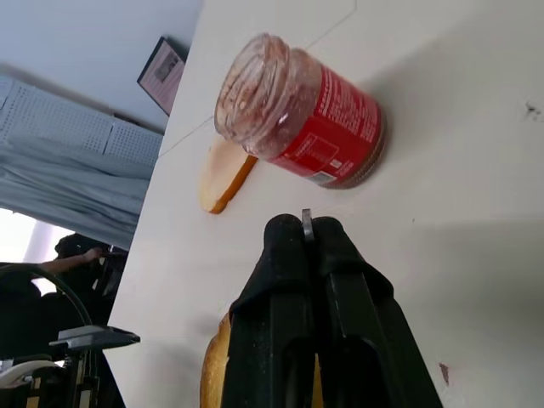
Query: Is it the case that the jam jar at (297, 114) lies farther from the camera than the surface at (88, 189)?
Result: No.
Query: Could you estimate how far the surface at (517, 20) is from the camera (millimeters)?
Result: The depth is 149 millimeters.
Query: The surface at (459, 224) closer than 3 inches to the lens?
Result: No.
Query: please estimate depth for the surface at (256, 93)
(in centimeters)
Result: The surface at (256, 93) sits about 16.3 centimeters away.
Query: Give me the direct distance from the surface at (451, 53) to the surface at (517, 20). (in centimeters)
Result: Close to 2.9 centimeters.
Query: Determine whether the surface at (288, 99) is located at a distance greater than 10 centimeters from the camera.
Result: Yes.
